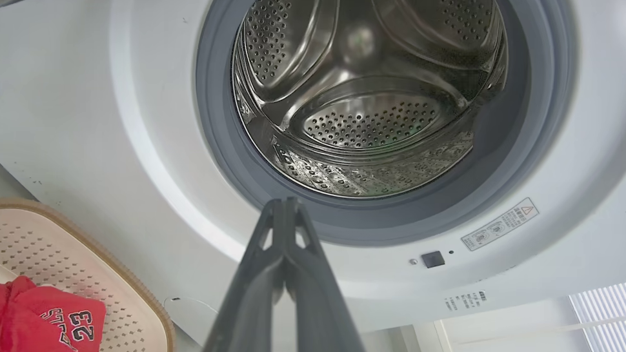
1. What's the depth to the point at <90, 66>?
approx. 12.1 in
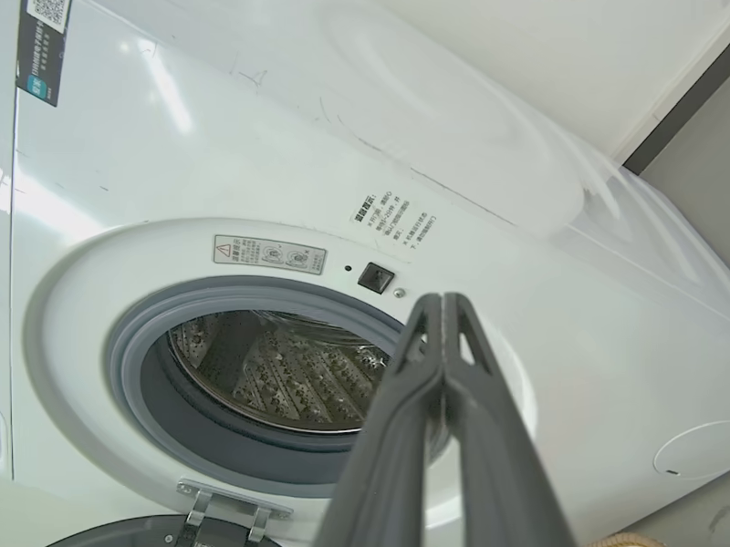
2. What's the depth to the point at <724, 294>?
approx. 17.7 in
